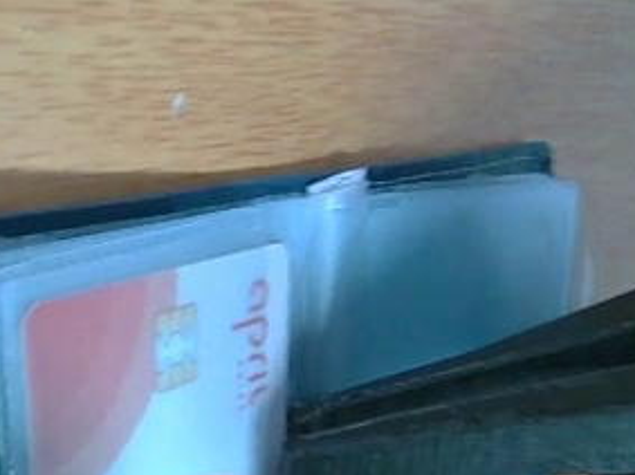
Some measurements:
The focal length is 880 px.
Relative to the camera, the surface at 521,420 sits at a depth of 4.9 in.
The camera depth at the surface at 1,402 is 3.9 in.
The camera is separated from the surface at 63,449 by 4.2 in.
The picture puts the surface at 173,249 at a depth of 4.7 in.
In camera coordinates, the surface at 532,444 has a depth of 4.9 in.
The camera is separated from the surface at 189,229 by 4.9 in.
